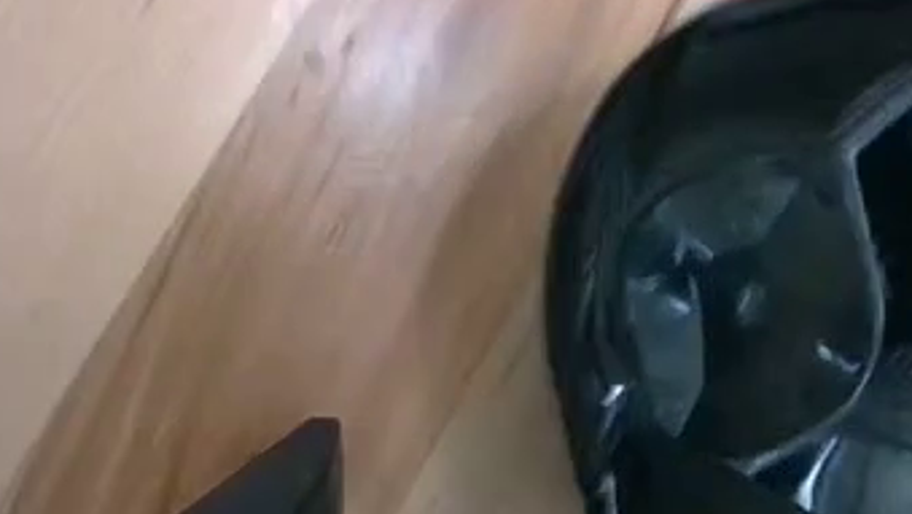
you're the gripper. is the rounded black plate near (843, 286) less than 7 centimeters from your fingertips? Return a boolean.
true
